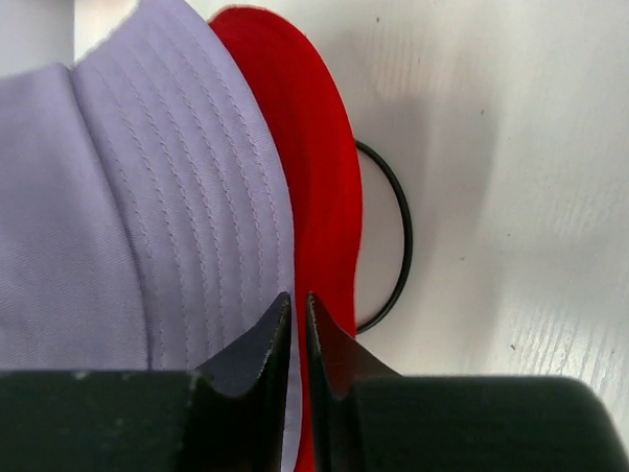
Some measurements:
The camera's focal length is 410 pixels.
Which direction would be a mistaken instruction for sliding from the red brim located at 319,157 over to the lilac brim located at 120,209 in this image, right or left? right
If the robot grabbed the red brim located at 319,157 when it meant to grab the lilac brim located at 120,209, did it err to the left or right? right
